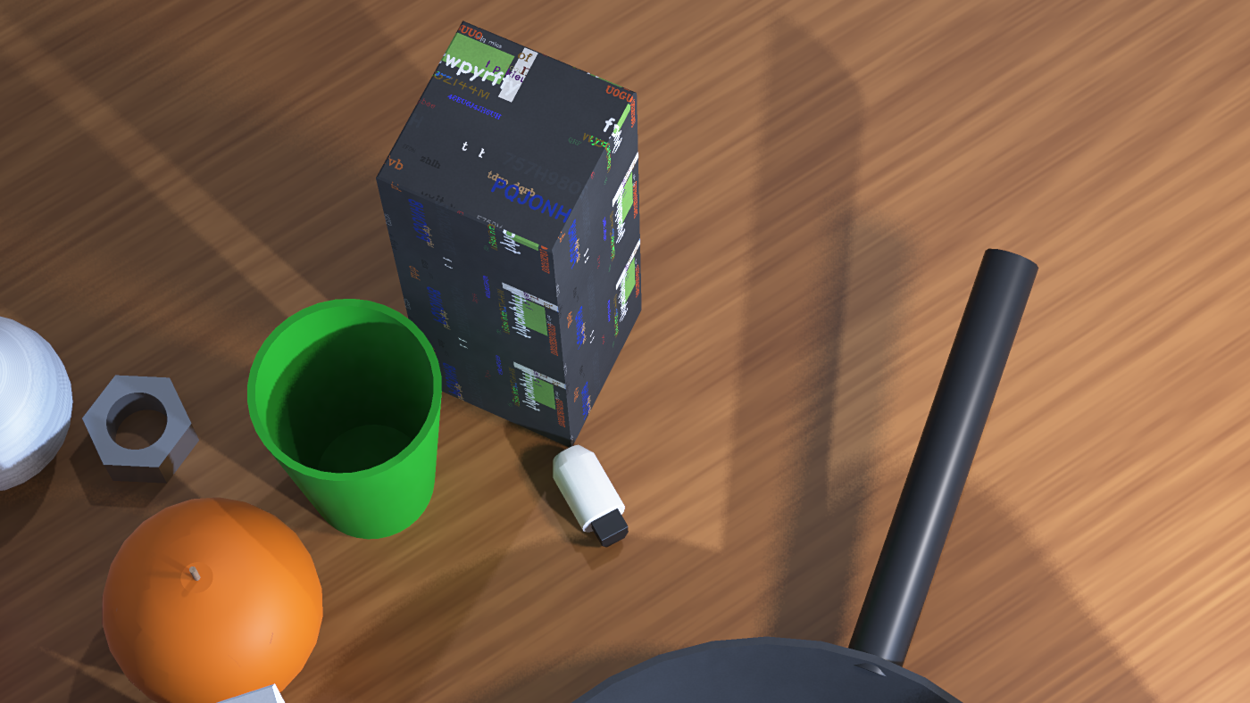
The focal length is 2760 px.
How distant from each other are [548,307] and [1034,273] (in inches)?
8.19

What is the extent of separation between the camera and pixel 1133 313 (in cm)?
114.5

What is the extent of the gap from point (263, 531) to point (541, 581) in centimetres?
12.2

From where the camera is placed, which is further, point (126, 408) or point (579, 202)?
point (126, 408)

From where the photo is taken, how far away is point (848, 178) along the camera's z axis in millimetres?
1170

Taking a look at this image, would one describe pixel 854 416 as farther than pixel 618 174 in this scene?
Yes

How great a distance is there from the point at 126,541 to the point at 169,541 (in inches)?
1.07

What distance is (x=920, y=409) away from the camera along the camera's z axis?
1.131 m

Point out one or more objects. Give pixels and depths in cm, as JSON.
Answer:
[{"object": "cup", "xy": [351, 412], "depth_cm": 111.5}, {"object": "plug", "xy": [590, 494], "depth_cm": 110.1}]

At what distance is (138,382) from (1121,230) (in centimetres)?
41.3

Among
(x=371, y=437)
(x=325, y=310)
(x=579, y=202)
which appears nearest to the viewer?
(x=579, y=202)

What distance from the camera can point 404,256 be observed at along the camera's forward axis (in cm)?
101.0

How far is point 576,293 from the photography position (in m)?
1.006

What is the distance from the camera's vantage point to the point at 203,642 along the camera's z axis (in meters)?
1.025

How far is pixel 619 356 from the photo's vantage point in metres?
1.141

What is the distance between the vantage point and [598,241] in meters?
1.005

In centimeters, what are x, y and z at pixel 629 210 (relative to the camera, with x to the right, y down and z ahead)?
(0.2, -5.3, 103.5)

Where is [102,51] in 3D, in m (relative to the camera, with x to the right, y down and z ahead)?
(-0.227, -0.130, 1.197)
